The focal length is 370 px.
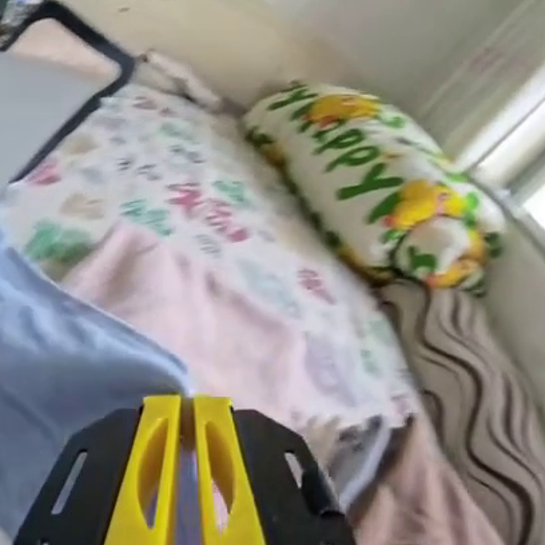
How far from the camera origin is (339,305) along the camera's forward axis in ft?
3.175

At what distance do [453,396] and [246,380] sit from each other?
69.5 cm

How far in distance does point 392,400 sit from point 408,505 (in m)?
0.445

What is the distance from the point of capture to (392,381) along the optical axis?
0.870m

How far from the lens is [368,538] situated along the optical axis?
0.320m

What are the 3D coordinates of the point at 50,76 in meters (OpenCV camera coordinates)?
(-0.655, -0.696, 1.057)

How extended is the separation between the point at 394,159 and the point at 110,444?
123.9cm

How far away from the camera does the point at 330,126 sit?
1.391 m

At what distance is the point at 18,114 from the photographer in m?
0.742

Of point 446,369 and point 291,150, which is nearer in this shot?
point 446,369

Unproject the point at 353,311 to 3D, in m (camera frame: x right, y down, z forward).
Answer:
(0.212, 0.095, 0.995)

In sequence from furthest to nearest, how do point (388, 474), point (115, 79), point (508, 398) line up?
point (115, 79), point (508, 398), point (388, 474)

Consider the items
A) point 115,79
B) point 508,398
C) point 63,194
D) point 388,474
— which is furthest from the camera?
point 115,79

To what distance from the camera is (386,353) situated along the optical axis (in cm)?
96.6

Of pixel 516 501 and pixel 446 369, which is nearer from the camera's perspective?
pixel 516 501

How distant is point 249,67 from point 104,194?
1.588 meters

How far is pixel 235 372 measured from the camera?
0.426 meters

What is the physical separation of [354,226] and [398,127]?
485 mm

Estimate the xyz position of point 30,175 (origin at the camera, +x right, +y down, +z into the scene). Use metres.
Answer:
(-0.411, -0.203, 0.593)

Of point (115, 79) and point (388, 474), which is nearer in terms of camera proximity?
point (388, 474)

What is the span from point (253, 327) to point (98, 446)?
0.416 metres

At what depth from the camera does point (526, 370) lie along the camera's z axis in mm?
1060

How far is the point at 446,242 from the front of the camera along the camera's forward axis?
109.5 cm
